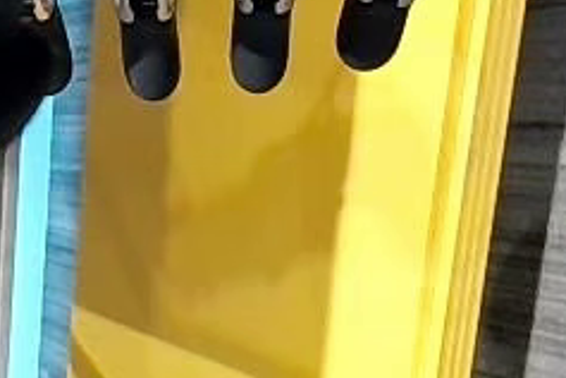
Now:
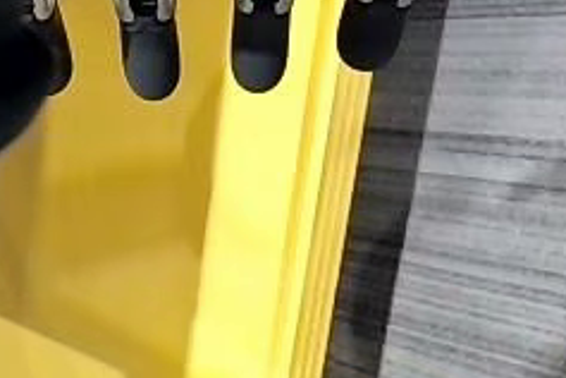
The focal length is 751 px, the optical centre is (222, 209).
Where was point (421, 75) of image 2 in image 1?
[560, 63]
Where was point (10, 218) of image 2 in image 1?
[134, 227]
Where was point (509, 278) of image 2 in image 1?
out of view
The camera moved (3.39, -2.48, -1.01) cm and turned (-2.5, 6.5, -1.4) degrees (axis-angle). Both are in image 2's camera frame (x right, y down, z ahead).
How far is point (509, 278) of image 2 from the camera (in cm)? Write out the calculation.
In image 1: out of view, so can't triangulate
Depth by eye: about 57.8 cm
